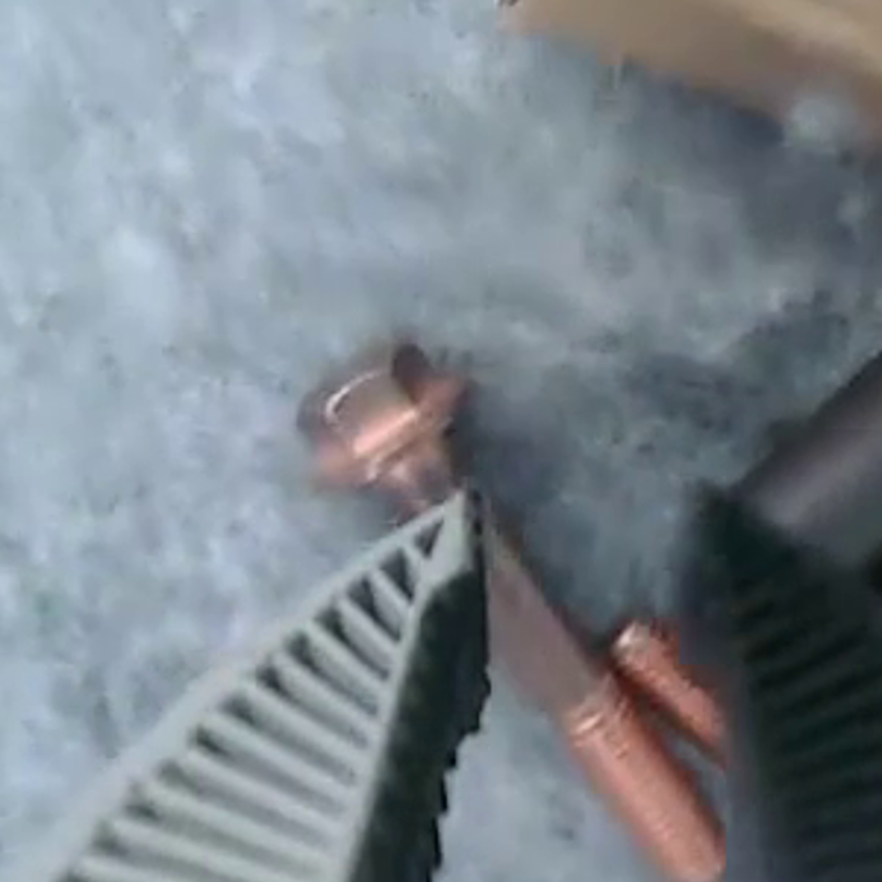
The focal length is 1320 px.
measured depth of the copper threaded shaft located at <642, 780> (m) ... 0.15
